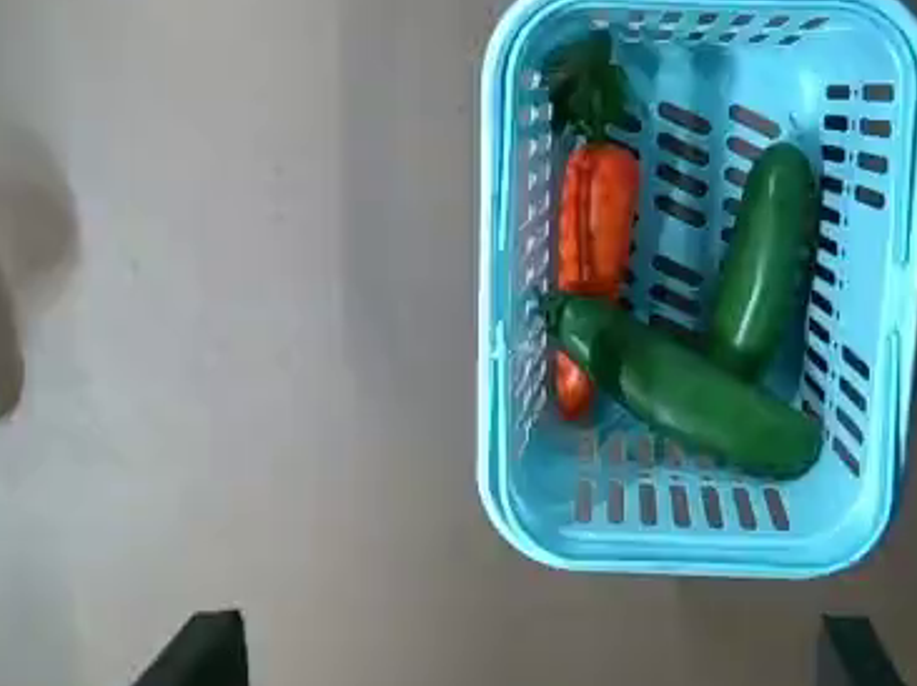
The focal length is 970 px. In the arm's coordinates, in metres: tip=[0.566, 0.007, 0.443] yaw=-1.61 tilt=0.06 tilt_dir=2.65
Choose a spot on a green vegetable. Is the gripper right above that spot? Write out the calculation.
Green vegetable: at (715, 411)
Where the gripper would land: (599, 259)
Gap right in the image ≈ 0.063 m
Gap up in the image ≈ -0.079 m
Image right, in the arm's axes = (cos(yaw), sin(yaw)) = (cos(-1.61), sin(-1.61)) = (-0.039, -0.999)
Image up, in the arm's axes = (-sin(yaw), cos(yaw)) = (0.999, -0.039)
Move = gap right · image right + gap up · image up = 0.063 · (-0.039, -0.999) + (-0.079) · (0.999, -0.039) = (-0.081, -0.060) m
Target = tip + move = (0.566, 0.007) + (-0.081, -0.060) = (0.485, -0.053) m
Distance to move = √((-0.081)² + (-0.060)²) = 0.101 m
Lined up (within 0.02 m)? 0.101 ≥ 0.02, so no
